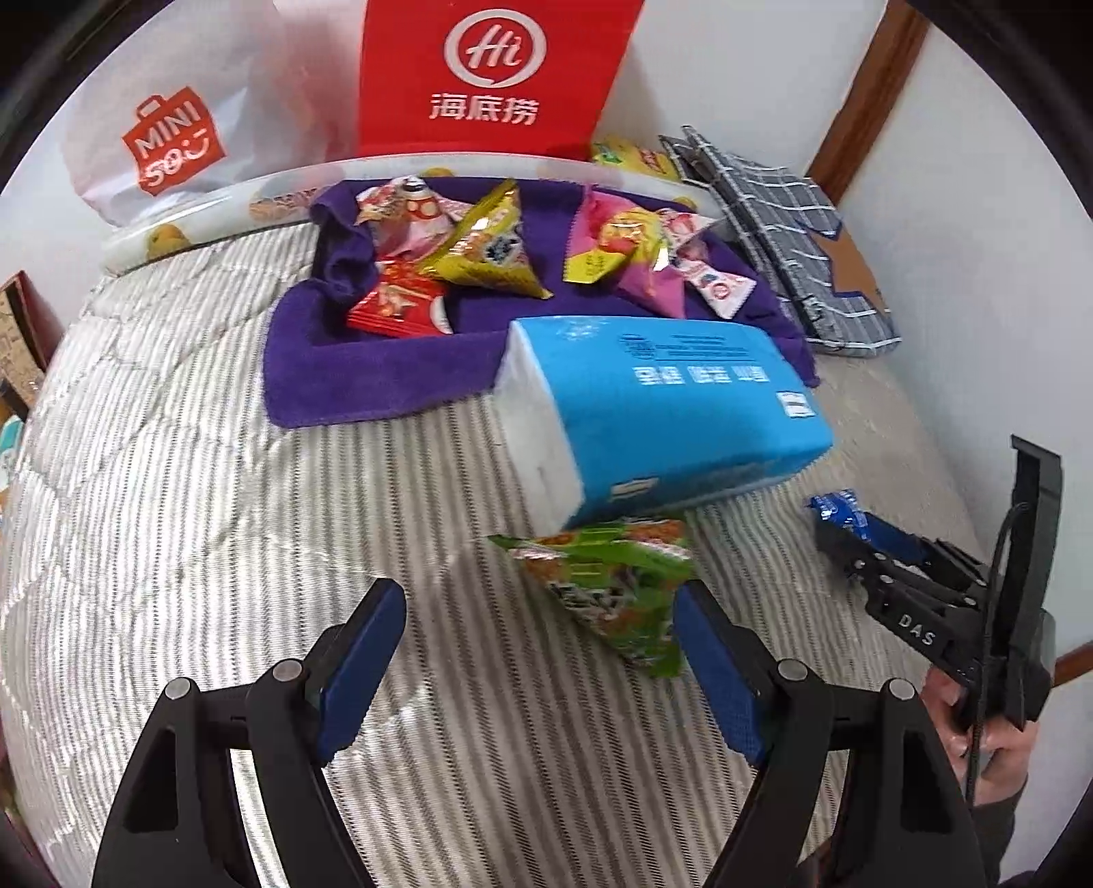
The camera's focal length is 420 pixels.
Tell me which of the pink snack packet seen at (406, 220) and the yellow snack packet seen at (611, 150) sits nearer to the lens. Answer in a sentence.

The pink snack packet is in front.

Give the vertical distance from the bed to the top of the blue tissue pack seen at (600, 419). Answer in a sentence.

It reaches 2.4 inches.

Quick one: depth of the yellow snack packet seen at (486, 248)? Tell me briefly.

8.1 inches, roughly.

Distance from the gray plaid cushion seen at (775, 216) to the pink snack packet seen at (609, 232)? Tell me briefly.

12.5 inches

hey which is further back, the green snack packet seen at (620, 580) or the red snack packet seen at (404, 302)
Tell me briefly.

Probably the red snack packet.

